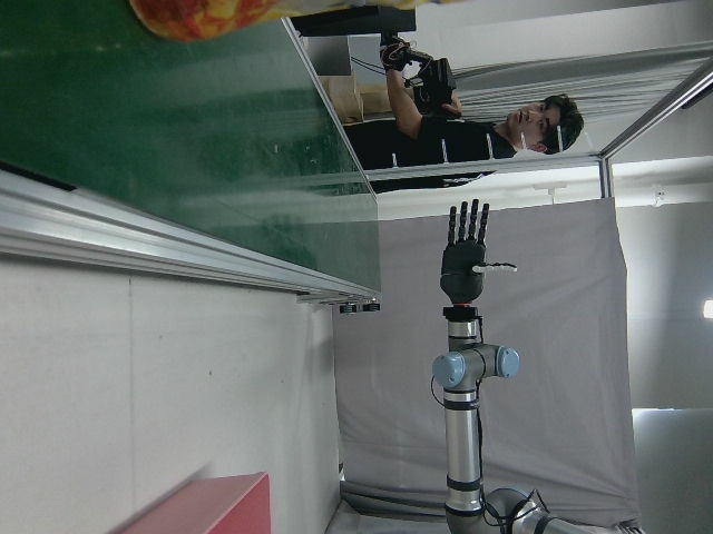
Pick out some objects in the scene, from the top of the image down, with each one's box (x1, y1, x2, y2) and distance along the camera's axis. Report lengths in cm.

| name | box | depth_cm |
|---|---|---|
| gray curtain | [334, 199, 639, 527] | 163.0 |
| red box | [120, 473, 271, 534] | 59.3 |

